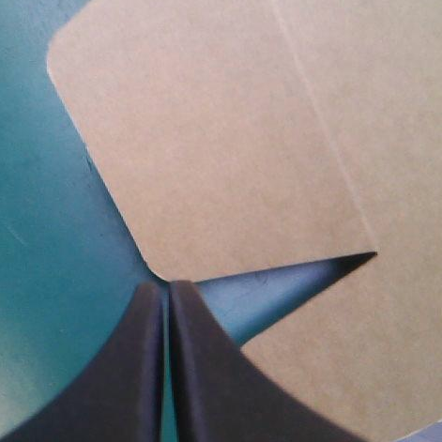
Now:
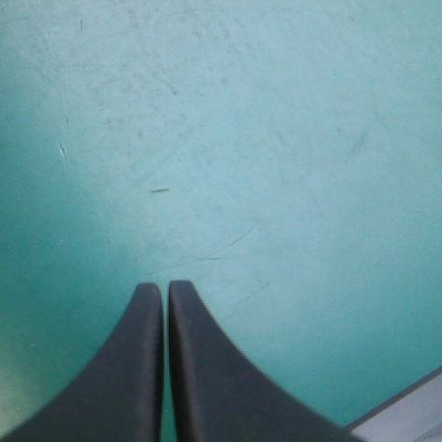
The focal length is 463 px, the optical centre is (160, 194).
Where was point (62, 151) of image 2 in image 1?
[86, 163]
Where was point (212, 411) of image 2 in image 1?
on the gripper
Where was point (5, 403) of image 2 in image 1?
[39, 381]
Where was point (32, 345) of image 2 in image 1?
[62, 332]
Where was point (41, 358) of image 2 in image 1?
[70, 343]
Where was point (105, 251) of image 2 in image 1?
[124, 251]
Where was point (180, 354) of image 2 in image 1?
on the gripper
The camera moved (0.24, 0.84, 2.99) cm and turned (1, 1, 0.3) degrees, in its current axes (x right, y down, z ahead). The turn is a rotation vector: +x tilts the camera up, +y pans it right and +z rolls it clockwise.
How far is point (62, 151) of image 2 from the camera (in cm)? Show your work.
Match in image 1: (86, 163)
Lens distortion: small
Corrected for the turn = (86, 163) rotated by (-1, -1, -0.3) degrees = (78, 171)
Parallax in y = 171 − 151 = 20 px
Pixels from centre = 171 − 194 = -23 px
Depth = (focal length × move down − pixels from centre × move ahead) ÷ parallax = (463 × 0.84 − (-23) × 2.99) ÷ 20 = (388.92 − (-68.77)) ÷ 20 = 457.69 ÷ 20 = 22.9 cm
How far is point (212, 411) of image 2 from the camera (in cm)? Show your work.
Match in image 1: it moves with the camera, so can't triangulate
Depth ≈ 6.5 cm
